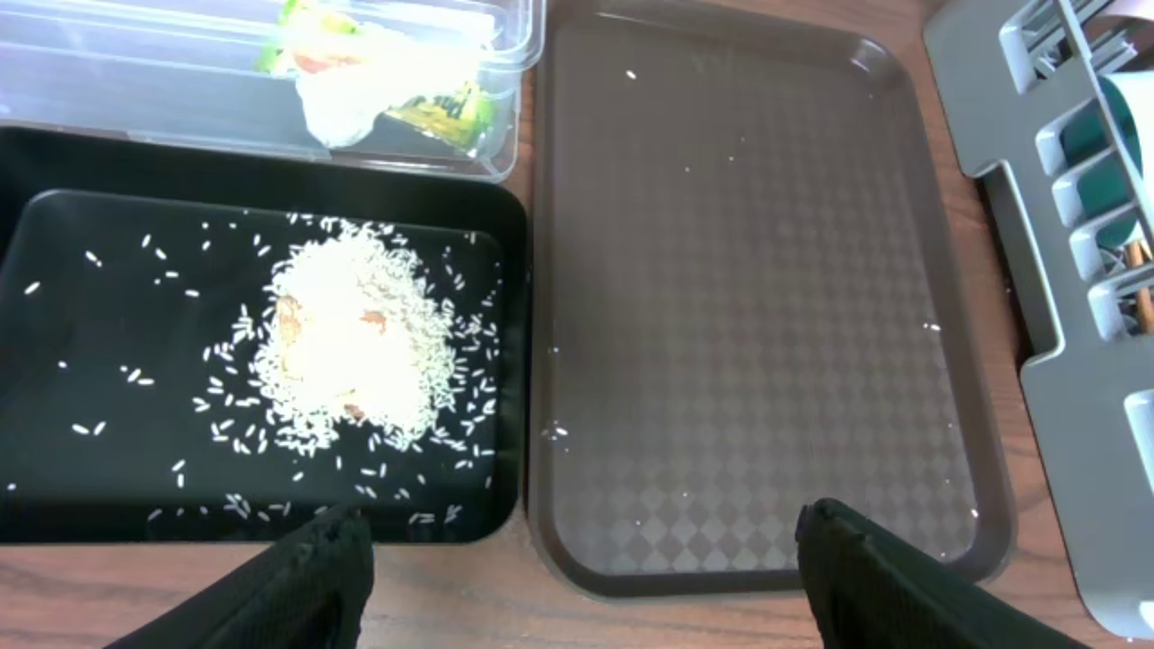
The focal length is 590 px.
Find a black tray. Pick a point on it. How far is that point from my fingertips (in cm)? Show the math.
Where the fingertips would meet: pixel (575, 533), depth ≈ 9.5 cm
Black tray: pixel (94, 191), depth ≈ 31.2 cm
Ahead = object depth − fingertip depth = 31.2 − 9.5 = 21.7 cm
Right of the fingertips ≈ -26.2 cm
Down from the fingertips ≈ -10.6 cm
Straight-line distance = √(ahead² + right² + down²) = √(21.7² + (-26.2)² + (-10.6)²) = 35.6 cm
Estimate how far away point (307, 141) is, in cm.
34.0
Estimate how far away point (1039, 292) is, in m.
0.402
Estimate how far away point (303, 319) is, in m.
0.313
